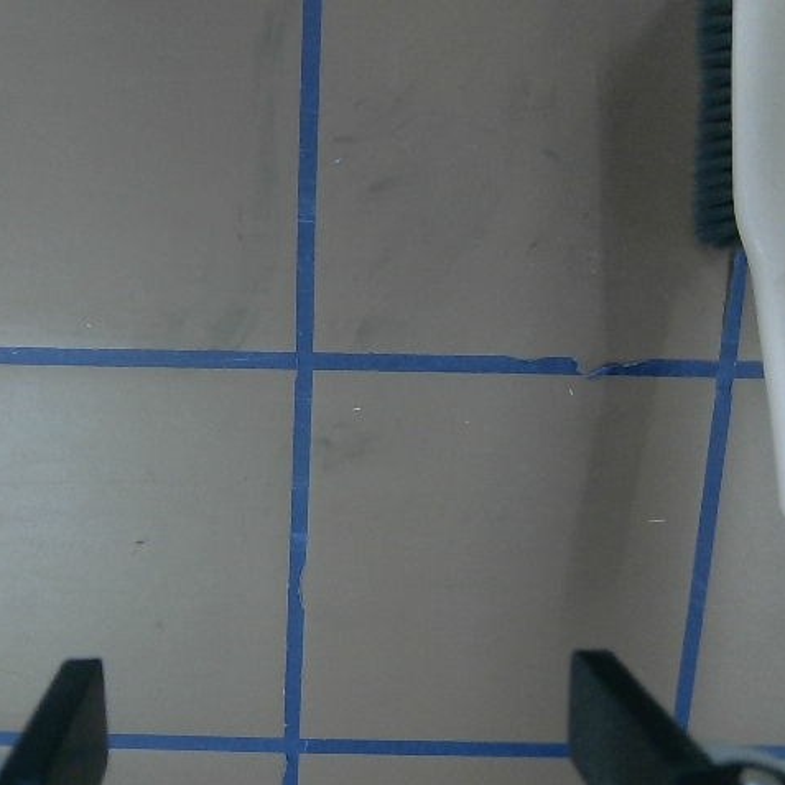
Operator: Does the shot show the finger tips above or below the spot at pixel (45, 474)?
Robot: below
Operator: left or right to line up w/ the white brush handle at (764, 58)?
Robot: right
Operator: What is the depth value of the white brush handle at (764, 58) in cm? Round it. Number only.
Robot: 35
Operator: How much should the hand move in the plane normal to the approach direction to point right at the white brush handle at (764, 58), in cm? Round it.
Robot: right 22, up 20
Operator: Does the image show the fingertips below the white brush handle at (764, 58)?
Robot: yes
